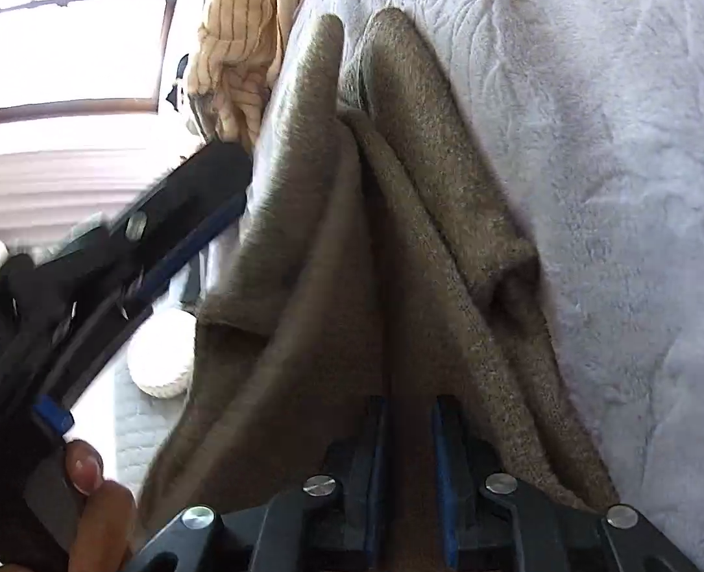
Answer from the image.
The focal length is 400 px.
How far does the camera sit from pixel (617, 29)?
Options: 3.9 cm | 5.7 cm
5.7 cm
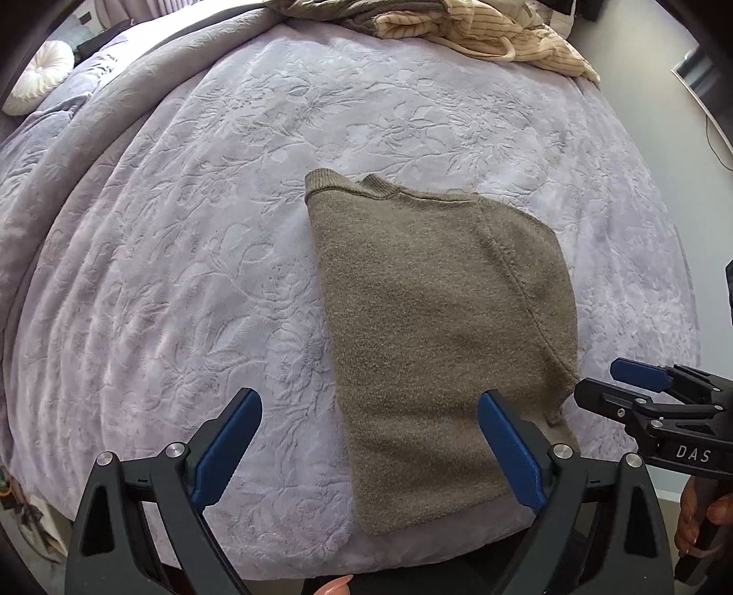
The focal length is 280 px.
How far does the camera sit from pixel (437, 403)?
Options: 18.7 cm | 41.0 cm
18.7 cm
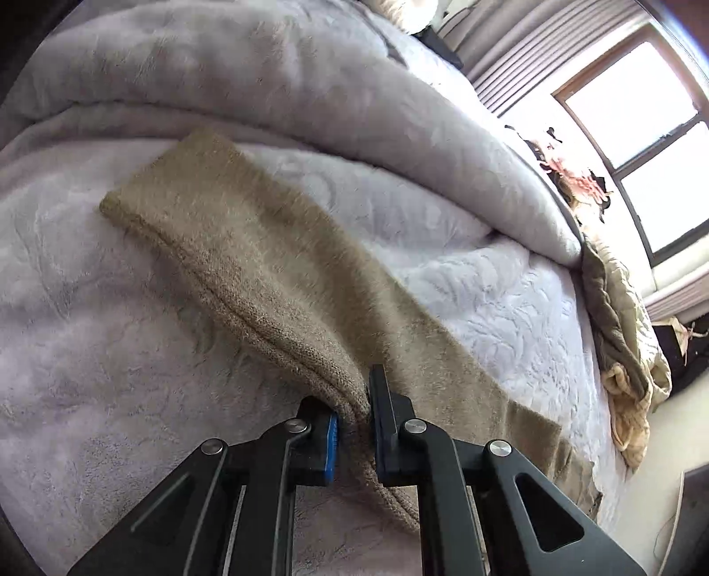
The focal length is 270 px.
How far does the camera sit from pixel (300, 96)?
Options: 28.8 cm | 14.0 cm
14.0 cm
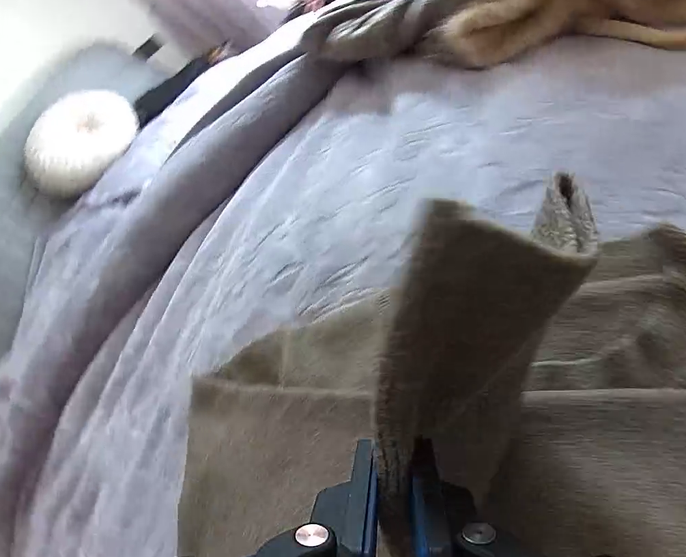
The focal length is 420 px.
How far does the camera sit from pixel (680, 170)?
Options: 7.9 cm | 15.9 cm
15.9 cm
